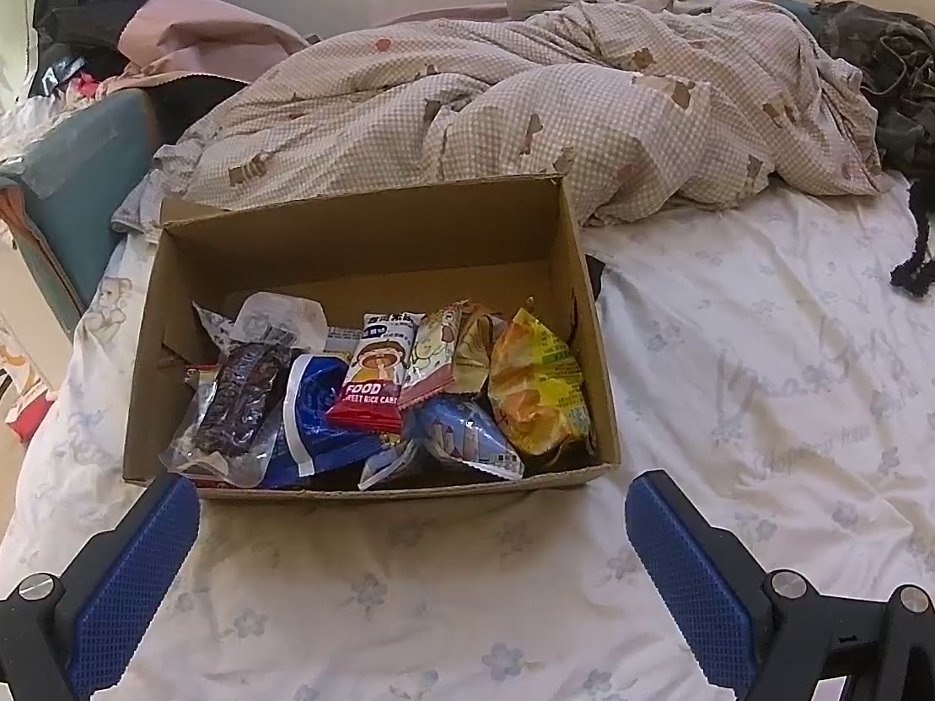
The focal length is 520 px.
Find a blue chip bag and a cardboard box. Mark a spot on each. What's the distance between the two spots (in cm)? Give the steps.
Blue chip bag: pixel (308, 446), depth ≈ 28.5 cm
Cardboard box: pixel (500, 240), depth ≈ 37.0 cm
Difference across the image ≈ 17.9 cm
Depth difference = 37.0 - 28.5 = 8.5 cm
Straight-line distance = √(difference across the image² + depth difference²) = √(17.9² + 8.5²) = 19.8 cm
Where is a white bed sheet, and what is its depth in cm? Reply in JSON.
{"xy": [392, 667], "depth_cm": 24.2}
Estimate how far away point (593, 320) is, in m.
0.267
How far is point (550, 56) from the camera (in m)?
0.643
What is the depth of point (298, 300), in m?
0.360
